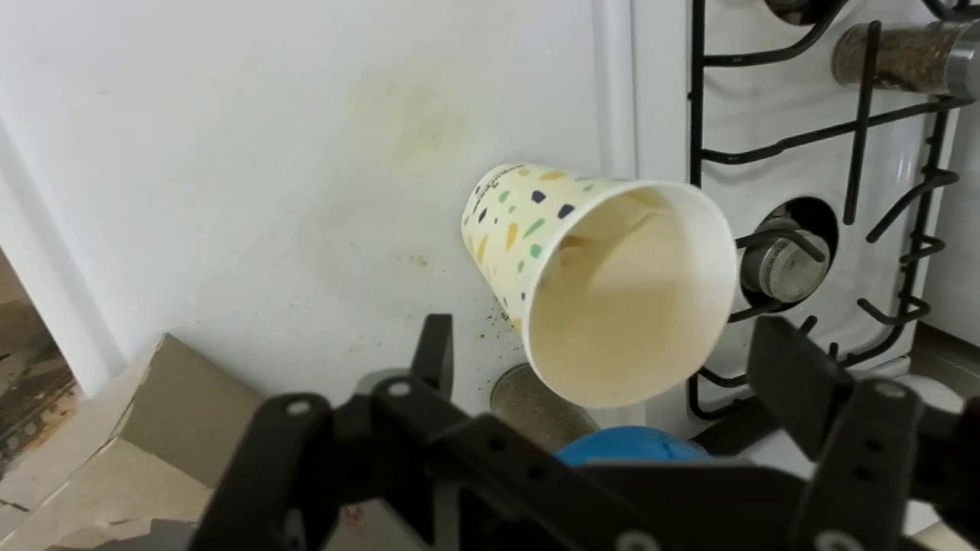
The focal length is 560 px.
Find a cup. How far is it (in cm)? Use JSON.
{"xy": [603, 251], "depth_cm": 26.8}
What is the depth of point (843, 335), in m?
0.502
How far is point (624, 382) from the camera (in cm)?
22.1
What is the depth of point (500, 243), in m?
0.222
